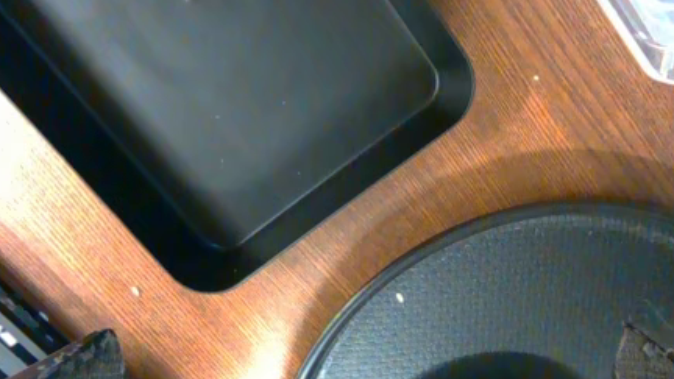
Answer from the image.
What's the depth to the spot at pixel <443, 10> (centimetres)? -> The depth is 28.0cm.
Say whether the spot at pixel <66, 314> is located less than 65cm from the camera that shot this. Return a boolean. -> true
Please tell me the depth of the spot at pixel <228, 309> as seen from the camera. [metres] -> It's 0.323m away.
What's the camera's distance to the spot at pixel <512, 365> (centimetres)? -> Somewhere near 33.0cm.
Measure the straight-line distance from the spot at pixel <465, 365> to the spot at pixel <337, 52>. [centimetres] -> That's roughly 21.5cm.
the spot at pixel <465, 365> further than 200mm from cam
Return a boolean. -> true
